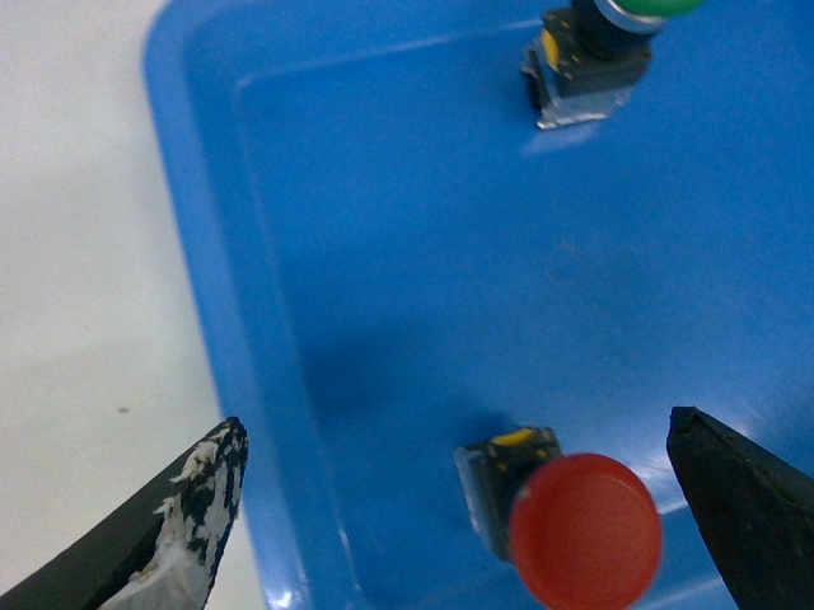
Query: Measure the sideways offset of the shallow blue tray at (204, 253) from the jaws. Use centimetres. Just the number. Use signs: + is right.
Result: -7.7
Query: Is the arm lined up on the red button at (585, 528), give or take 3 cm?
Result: no
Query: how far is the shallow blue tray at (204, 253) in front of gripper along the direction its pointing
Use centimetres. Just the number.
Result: 7.9
